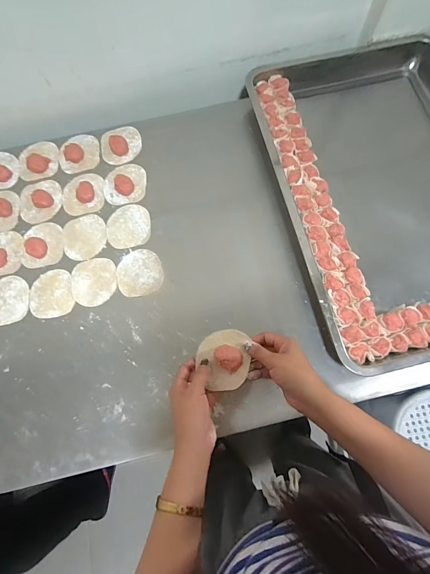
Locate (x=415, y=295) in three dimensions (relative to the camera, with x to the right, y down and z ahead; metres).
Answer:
(0.332, 0.014, 0.532)

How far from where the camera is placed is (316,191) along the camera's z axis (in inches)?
22.03

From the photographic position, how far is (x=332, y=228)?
53.5 cm

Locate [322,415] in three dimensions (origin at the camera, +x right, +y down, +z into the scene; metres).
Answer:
(0.123, 0.147, 0.367)

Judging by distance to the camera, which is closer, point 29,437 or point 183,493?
point 183,493

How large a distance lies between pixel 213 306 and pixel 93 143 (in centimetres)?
40.9

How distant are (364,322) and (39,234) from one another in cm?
57.1

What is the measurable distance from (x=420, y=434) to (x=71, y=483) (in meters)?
0.969

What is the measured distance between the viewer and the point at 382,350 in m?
0.471

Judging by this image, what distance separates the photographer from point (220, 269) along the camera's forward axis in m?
0.555

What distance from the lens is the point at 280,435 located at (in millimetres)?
1027

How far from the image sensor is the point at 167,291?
545mm

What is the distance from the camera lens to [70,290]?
54.7 cm

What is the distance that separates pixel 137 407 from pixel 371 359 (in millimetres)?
356

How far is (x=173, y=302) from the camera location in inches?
21.22

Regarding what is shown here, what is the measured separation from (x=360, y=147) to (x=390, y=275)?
1.136 feet

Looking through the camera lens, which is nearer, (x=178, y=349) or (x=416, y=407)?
(x=178, y=349)

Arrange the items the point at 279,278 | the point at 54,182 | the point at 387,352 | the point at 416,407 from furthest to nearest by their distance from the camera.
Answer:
the point at 416,407 → the point at 54,182 → the point at 279,278 → the point at 387,352

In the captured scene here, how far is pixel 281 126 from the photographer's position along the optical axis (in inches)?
23.71

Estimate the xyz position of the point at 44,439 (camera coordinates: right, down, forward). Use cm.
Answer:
(-25.4, 22.6, 47.8)

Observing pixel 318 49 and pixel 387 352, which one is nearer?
pixel 387 352

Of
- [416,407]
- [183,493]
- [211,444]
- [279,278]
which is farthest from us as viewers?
[416,407]

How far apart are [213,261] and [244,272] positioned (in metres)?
0.057
